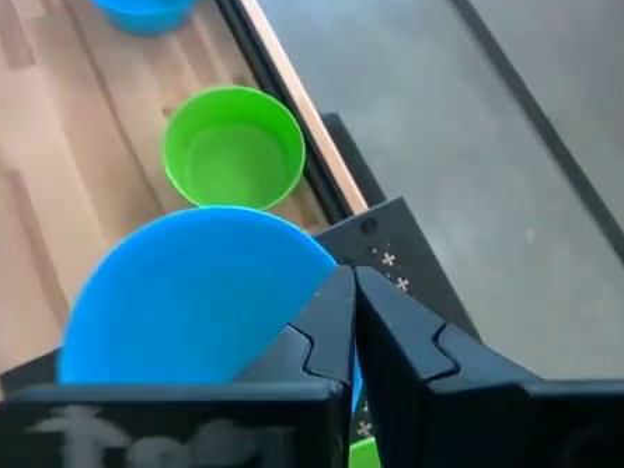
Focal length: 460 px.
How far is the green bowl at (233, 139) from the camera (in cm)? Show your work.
True size ≈ 11.9 cm
Edges: (163, 142), (304, 151)
Size in pixels = √((304 − 163)² + (151 − 142)²) = 141 px
Distance = focal length × true size / size in pixels = 460 × 11.9 / 141 = 38.8 cm
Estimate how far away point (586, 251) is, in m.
1.481
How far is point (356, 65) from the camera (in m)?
1.542
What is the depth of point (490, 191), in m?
1.483
